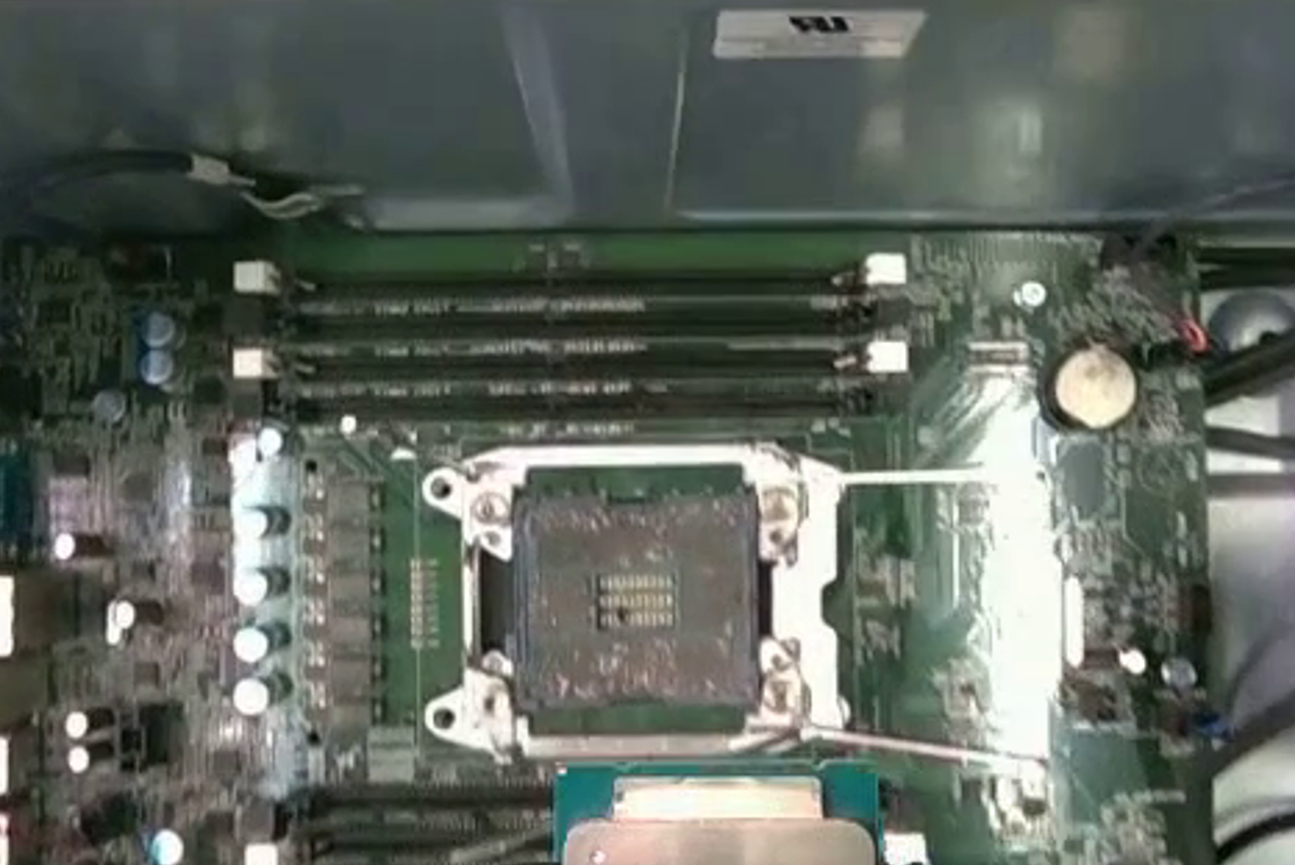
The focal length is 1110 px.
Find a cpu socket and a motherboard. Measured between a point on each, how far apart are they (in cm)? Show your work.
Cpu socket: pixel (646, 585), depth ≈ 26.8 cm
Motherboard: pixel (418, 524), depth ≈ 27.0 cm
Gap in the image plane ≈ 5.8 cm
Depth gap = 27.0 - 26.8 = 0.2 cm
Distance = √(gap in the image plane² + depth gap²) = √(5.8² + 0.2²) = 5.8 cm
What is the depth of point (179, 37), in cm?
16.1
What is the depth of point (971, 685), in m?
0.272
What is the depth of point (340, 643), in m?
0.263
